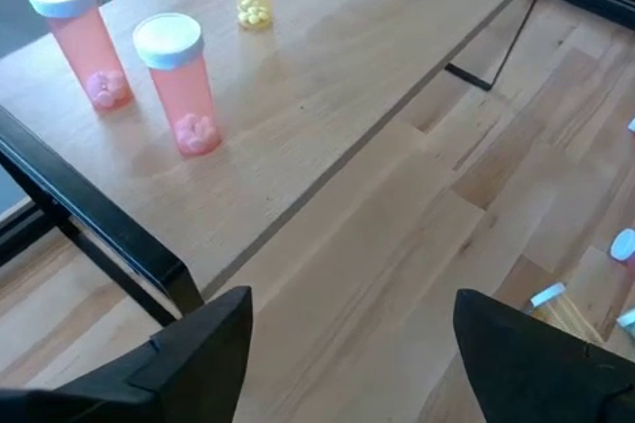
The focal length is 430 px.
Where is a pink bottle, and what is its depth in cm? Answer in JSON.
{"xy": [83, 43], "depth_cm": 19.3}
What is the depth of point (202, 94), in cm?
18.8
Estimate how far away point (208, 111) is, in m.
0.198
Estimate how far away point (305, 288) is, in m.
0.342
